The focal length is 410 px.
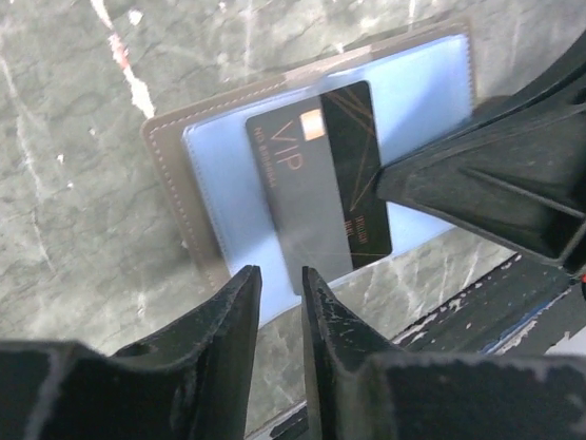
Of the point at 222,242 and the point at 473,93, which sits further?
the point at 473,93

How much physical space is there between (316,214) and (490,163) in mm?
74

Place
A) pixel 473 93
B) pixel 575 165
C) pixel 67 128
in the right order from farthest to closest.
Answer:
pixel 473 93 → pixel 575 165 → pixel 67 128

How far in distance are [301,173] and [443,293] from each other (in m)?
0.138

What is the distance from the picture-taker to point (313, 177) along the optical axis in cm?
17.5

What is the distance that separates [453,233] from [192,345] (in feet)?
0.665

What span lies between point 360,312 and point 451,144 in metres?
0.104

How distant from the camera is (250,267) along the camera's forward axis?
14.7 centimetres

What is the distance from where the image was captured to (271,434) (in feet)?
0.717

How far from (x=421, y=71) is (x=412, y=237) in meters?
0.082

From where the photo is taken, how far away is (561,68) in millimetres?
161

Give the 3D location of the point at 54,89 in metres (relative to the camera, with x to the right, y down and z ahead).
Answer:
(-0.075, -0.041, 0.130)

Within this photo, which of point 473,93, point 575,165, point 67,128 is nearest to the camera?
point 67,128

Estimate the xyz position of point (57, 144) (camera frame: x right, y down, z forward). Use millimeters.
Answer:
(-77, -25, 135)

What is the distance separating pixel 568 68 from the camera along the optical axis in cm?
15.7

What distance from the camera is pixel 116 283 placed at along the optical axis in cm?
15.7

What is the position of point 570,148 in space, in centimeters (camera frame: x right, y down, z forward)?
(10.6, -2.7, 15.5)

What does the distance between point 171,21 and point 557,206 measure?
15.7cm

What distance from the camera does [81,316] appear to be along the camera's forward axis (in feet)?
0.507

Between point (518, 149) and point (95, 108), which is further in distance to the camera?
point (518, 149)

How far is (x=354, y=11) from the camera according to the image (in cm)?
17.1

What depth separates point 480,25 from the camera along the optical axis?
0.675 ft

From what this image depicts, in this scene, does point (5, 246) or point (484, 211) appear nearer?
point (5, 246)
